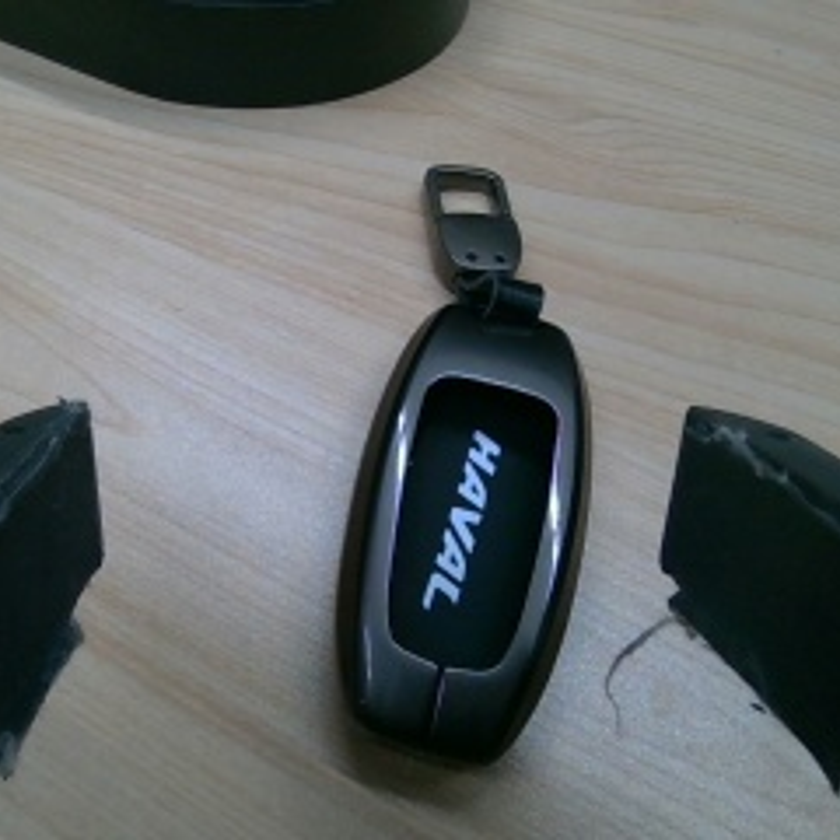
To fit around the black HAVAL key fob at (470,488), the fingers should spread 0.040 m.
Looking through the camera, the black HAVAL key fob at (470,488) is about 0.135 m away.
